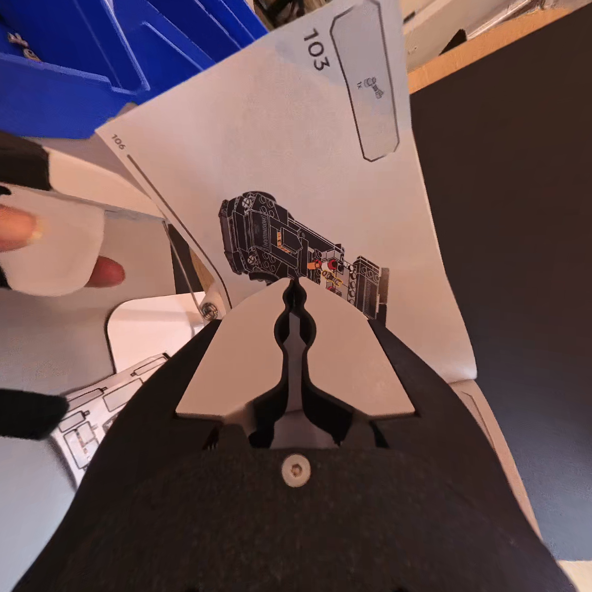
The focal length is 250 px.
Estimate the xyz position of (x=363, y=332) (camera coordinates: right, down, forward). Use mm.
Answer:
(24, 13, 90)

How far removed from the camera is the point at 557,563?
0.042 metres

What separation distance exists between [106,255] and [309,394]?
0.913ft

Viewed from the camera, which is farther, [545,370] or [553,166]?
[545,370]

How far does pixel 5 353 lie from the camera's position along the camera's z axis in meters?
0.187

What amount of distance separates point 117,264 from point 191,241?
42mm

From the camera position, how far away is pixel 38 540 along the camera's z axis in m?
0.181

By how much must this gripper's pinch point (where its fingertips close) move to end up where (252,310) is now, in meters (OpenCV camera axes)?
(-0.017, 0.014, -0.043)

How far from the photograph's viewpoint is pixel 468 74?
0.352 feet

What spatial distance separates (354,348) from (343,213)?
0.064 meters

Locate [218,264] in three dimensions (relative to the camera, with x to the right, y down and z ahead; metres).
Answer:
(-0.044, -0.018, 0.142)

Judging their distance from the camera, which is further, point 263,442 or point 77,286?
point 263,442

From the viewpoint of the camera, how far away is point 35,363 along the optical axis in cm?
19.8

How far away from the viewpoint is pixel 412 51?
3.781m

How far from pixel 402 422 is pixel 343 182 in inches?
3.76

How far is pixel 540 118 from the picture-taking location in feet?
0.345

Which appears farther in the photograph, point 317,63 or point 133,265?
point 133,265

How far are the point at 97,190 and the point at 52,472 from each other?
9.05 inches

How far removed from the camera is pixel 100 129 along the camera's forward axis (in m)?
0.121

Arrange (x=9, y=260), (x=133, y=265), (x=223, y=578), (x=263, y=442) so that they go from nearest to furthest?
(x=223, y=578) < (x=9, y=260) < (x=263, y=442) < (x=133, y=265)

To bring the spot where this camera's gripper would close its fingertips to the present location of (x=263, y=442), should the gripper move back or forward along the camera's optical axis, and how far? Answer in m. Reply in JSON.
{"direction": "forward", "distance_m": 0.019}

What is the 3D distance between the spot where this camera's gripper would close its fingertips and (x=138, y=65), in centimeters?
23.8

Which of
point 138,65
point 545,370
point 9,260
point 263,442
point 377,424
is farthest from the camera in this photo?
point 138,65

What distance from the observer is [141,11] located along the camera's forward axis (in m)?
0.348

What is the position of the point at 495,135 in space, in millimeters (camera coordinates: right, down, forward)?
(88, -71, 110)

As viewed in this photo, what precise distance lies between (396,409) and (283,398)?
0.031 m

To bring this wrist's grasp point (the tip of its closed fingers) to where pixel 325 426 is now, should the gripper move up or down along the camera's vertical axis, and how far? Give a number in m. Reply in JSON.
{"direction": "down", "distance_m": 0.047}
